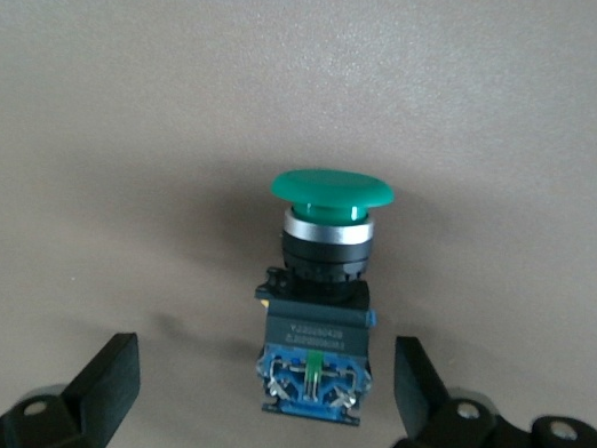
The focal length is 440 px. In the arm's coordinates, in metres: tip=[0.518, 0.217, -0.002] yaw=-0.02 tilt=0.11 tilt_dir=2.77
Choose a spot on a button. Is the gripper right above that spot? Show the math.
Button: at (320, 289)
Where the gripper would land: (271, 347)
Gap right in the image: about 0.019 m
Gap up in the image: about 0.029 m
Image right, in the arm's axes = (cos(yaw), sin(yaw)) = (cos(-0.02), sin(-0.02)) = (1.000, -0.020)
Image up, in the arm's axes = (-sin(yaw), cos(yaw)) = (0.020, 1.000)
Move = gap right * image right + gap up * image up = 0.019 * (1.000, -0.020) + 0.029 * (0.020, 1.000) = (0.020, 0.029) m
Goal = tip + move = (0.518, 0.217) + (0.020, 0.029) = (0.538, 0.246) m
Length of the move = sqrt(0.020^2 + 0.029^2) = 0.035 m
Lined up (within 0.02 m)? 0.035 >= 0.02, so no
